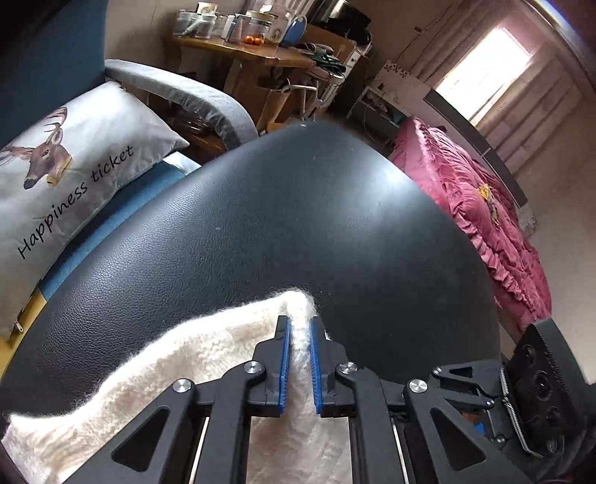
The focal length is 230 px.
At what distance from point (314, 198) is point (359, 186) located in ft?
0.308

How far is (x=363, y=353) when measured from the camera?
0.553 feet

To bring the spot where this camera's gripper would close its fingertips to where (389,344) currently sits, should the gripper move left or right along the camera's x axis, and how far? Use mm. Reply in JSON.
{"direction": "right", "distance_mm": 81}

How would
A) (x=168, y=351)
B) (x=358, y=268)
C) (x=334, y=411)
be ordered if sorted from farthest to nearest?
(x=358, y=268) > (x=168, y=351) > (x=334, y=411)

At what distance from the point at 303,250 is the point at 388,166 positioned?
31.7 cm

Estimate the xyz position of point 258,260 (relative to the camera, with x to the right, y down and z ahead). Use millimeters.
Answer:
(-30, -1, 174)

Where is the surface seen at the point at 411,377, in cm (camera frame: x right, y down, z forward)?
(10.6, 10.8, 17.5)

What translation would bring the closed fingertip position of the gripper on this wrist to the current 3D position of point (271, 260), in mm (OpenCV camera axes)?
(-21, -35, 48)

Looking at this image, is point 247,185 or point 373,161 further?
point 373,161

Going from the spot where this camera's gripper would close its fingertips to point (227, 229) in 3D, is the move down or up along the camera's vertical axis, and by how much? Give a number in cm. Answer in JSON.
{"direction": "up", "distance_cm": 6.0}

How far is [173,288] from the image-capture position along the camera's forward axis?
0.445 feet

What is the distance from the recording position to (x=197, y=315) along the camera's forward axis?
0.134 meters

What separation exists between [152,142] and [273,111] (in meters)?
0.650

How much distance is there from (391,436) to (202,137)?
0.997 meters

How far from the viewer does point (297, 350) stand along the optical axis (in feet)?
0.373

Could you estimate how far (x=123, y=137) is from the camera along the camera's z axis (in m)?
0.277

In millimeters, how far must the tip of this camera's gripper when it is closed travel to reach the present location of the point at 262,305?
23

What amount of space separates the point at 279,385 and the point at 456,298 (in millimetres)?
309

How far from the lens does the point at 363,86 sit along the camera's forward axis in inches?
68.74

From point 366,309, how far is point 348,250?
0.200 ft

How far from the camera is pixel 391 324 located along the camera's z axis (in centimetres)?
19.6

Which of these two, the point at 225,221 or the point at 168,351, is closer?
the point at 168,351

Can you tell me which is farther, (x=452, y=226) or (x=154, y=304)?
(x=452, y=226)

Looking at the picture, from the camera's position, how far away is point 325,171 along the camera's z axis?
280 mm

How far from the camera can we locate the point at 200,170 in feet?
0.661

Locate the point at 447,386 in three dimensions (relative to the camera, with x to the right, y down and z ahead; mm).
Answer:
(128, 107, 143)

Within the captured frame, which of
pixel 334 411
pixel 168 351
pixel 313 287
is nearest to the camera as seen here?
pixel 334 411
